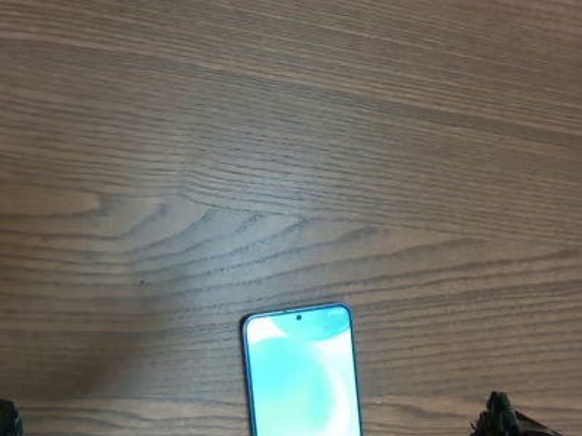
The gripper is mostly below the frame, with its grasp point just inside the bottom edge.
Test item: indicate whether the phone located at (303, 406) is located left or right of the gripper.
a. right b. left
a
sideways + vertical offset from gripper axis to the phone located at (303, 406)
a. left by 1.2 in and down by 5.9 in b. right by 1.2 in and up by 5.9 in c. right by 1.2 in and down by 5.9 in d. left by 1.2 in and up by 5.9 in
c
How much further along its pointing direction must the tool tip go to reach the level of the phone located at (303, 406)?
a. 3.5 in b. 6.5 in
b
